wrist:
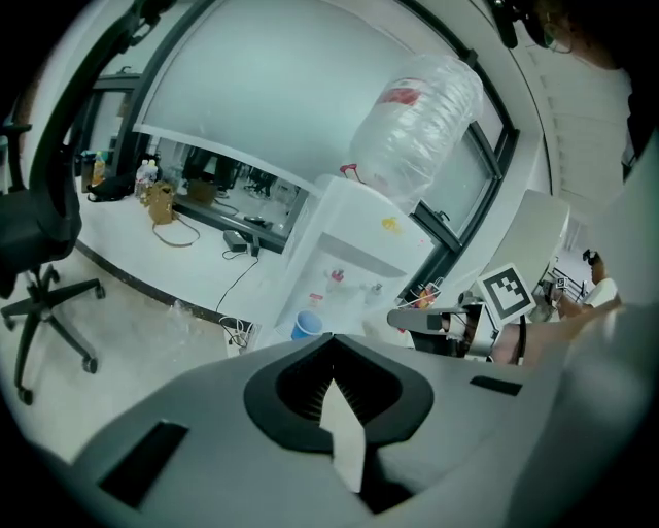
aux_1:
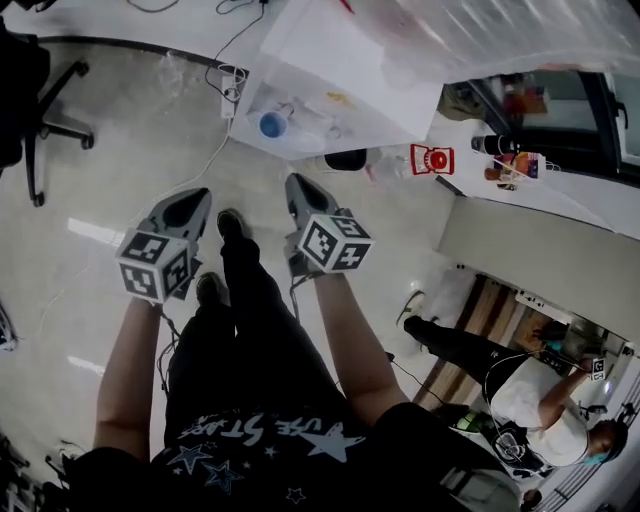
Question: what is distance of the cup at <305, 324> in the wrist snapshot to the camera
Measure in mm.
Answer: 372mm

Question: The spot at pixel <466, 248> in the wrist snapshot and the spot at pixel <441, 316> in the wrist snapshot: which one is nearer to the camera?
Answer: The spot at pixel <441, 316> in the wrist snapshot

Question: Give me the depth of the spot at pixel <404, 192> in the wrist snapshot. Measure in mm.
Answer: 323mm

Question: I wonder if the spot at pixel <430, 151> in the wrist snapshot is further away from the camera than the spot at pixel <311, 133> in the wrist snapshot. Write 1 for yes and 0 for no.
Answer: 0

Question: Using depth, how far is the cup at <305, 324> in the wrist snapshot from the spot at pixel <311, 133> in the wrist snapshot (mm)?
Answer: 882mm

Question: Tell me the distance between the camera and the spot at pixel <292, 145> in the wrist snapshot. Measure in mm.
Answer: 690mm

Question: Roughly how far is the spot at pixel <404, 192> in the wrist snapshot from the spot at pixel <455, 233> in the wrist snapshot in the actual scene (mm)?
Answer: 1291mm

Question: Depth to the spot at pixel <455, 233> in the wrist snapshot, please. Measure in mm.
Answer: 1176mm

